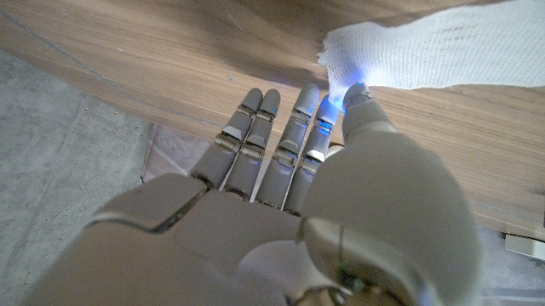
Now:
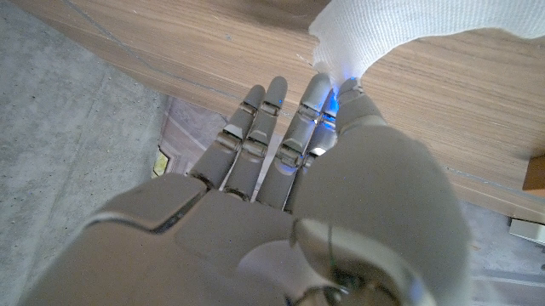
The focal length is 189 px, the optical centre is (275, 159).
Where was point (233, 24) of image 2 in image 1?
[239, 67]
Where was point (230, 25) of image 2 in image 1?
[235, 68]
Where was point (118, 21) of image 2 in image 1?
[99, 57]
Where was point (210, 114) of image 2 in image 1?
[199, 142]
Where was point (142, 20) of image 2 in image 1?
[128, 58]
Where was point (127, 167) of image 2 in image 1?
[104, 203]
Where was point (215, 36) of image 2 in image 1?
[215, 76]
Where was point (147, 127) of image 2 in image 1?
[128, 157]
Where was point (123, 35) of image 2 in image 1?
[104, 70]
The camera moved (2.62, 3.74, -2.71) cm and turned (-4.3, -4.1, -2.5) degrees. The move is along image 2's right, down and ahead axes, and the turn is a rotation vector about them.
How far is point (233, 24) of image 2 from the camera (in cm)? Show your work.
Match in image 1: (239, 67)
Lens distortion: small, but non-square pixels can throw off triangulation
Depth ≈ 19.4 cm
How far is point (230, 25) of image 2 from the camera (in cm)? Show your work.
Match in image 1: (235, 68)
Lens distortion: small, but non-square pixels can throw off triangulation
Depth ≈ 19.8 cm
